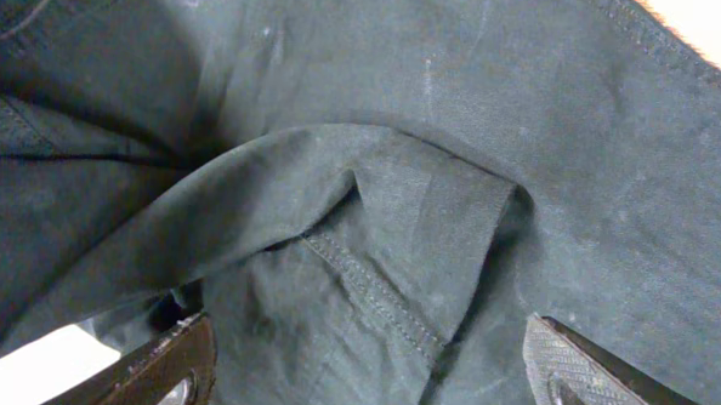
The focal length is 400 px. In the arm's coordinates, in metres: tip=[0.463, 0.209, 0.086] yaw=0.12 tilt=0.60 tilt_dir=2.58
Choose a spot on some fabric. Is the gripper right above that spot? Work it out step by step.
Fabric: pixel (497, 125)
Going straight down, the gripper lands at: (447, 278)
Gap right in the image ~ 0.007 m
Gap up in the image ~ 0.059 m
Image right, in the arm's axes = (cos(yaw), sin(yaw)) = (cos(0.12), sin(0.12)) = (0.993, 0.120)
Image up, in the arm's axes = (-sin(yaw), cos(yaw)) = (-0.120, 0.993)
Move = gap right * image right + gap up * image up = 0.007 * (0.993, 0.120) + 0.059 * (-0.120, 0.993) = (0.000, 0.059) m
Goal = tip + move = (0.463, 0.209) + (0.000, 0.059) = (0.463, 0.268) m
Distance to move = sqrt(0.000**2 + 0.059**2) = 0.059 m
Lined up (within 0.02 m)? 0.059 >= 0.02, so no
